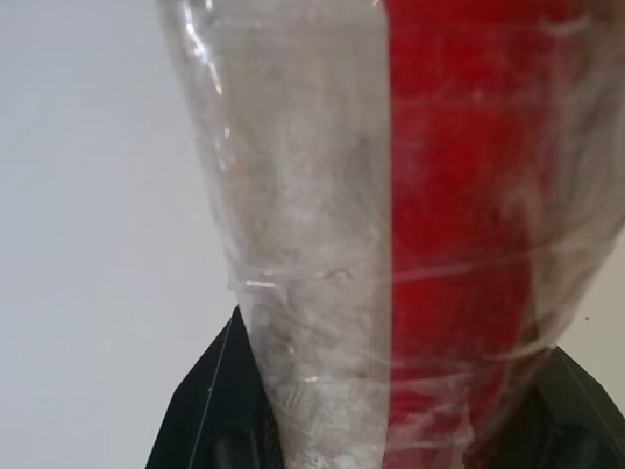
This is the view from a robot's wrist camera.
**Guess how far pixel (296, 450) is from the lens. I need it in mm. Leave out the unit.**
70

**Guess how far pixel (598, 428) is from the lens. I need it in mm. Leave out the unit.**
61

**Guess how far pixel (314, 409) is from the lens. I need it in mm. Leave out the unit.**
65

**Guess how far pixel (236, 361) is from the lens. I need it in mm. Leave out the unit.**
68

**Guess how far pixel (227, 392) is from the lens. I need it in mm. Leave out the unit.**
64

**Guess how far pixel (182, 431) is from the lens. I need it in mm. Leave out the unit.**
62

**Please give distance of pixel (335, 384) from pixel (296, 450). I need it in mm. Leave out the unit.**
16

